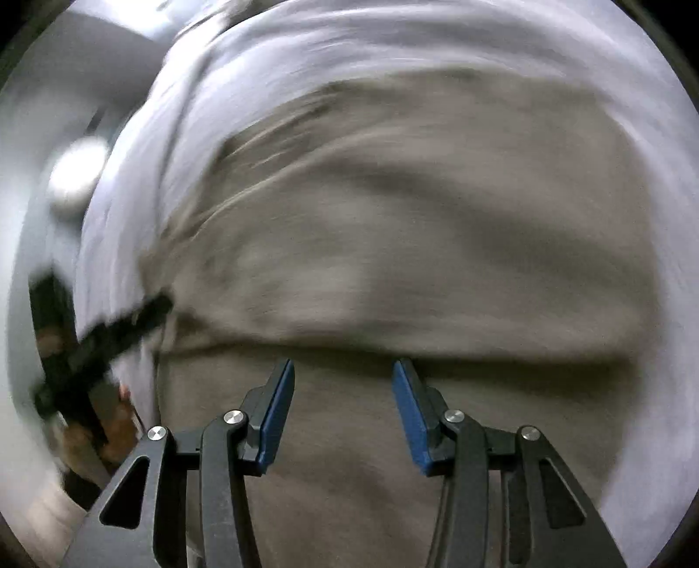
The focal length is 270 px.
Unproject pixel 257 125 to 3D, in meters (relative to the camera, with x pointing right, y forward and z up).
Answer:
(-0.081, 0.207, 0.165)

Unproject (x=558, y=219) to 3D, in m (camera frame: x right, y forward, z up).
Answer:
(0.100, 0.089, 0.037)

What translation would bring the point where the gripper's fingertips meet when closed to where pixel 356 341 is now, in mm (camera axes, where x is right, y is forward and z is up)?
(6, 8, 15)

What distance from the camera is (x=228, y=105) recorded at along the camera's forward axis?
0.249 m

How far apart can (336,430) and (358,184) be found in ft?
0.464

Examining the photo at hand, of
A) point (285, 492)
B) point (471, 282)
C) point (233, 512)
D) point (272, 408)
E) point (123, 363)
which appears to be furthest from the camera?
point (123, 363)

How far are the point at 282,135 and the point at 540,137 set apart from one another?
0.616 ft

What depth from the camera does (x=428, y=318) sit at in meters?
0.120

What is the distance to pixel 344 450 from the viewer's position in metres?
0.130

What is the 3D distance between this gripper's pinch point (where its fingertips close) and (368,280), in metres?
0.049

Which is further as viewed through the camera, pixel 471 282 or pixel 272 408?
pixel 471 282

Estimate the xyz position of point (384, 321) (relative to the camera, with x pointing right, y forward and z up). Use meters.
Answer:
(0.020, 0.131, -0.011)

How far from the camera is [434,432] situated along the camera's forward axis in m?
0.070

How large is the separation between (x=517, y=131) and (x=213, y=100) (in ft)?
1.299

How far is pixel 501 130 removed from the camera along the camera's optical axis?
0.104 m

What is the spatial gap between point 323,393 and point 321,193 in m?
0.121

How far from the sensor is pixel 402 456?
0.370 ft

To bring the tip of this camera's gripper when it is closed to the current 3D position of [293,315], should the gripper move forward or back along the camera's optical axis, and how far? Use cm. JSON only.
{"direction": "forward", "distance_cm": 3.1}

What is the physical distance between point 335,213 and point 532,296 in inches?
4.56

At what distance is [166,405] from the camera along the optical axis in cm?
22.7

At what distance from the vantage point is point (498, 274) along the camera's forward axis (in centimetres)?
10.5

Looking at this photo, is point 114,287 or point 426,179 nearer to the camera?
point 426,179

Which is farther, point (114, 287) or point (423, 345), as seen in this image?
point (114, 287)

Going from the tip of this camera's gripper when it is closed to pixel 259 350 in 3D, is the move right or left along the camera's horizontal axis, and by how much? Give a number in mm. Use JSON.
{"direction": "left", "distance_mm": 57}

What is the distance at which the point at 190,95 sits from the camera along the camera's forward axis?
35.5 cm

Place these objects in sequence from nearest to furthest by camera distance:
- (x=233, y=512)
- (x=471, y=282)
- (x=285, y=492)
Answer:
(x=233, y=512)
(x=471, y=282)
(x=285, y=492)

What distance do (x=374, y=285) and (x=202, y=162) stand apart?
274 mm
